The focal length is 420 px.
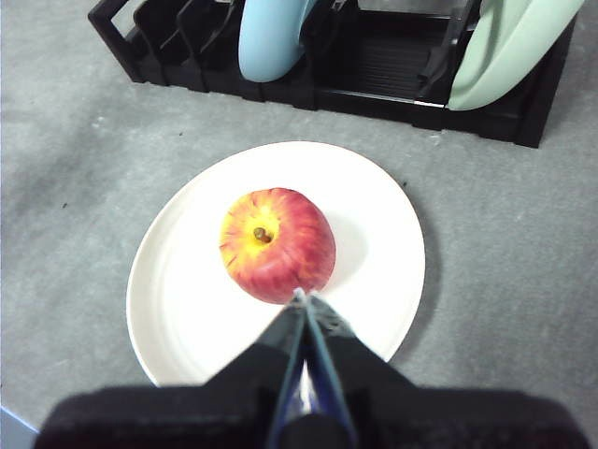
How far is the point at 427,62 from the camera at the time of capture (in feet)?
1.180

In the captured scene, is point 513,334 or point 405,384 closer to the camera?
point 405,384

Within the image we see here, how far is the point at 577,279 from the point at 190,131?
1.085 ft

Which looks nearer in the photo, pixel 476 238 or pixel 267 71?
pixel 476 238

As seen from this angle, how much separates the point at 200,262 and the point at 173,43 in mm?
253

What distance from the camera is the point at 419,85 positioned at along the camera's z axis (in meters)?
0.353

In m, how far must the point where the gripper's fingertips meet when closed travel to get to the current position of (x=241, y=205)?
0.128

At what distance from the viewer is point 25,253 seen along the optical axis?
0.365m

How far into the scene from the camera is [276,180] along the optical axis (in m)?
0.331

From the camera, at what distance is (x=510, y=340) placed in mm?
244

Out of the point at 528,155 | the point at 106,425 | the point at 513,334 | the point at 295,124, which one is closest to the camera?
the point at 106,425

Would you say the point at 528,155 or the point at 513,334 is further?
the point at 528,155

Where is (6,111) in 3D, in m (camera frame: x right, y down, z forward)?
(-0.346, -0.128, 0.485)

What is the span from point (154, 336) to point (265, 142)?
183 millimetres

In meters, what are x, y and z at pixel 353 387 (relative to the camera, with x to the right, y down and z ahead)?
(0.009, 0.030, 0.078)

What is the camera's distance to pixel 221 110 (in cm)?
40.3

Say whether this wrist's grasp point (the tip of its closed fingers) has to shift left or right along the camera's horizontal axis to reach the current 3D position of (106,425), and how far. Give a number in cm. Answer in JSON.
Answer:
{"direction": "left", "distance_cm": 2.4}

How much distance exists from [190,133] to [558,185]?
30.6 cm

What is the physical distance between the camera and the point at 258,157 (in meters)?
0.330

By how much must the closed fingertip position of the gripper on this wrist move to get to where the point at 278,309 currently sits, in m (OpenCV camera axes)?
(-0.018, 0.032, 0.149)

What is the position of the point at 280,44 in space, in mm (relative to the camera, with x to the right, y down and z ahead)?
(-18, -126, 297)

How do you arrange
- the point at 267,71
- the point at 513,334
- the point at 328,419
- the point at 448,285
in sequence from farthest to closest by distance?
the point at 267,71
the point at 448,285
the point at 513,334
the point at 328,419

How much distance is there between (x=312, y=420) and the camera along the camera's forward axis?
0.071m

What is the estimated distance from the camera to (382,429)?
53 millimetres

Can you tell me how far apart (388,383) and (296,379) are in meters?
0.030

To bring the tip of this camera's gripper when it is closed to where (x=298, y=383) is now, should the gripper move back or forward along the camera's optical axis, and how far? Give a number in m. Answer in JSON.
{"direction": "back", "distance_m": 0.025}

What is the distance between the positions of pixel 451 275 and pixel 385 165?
102 mm
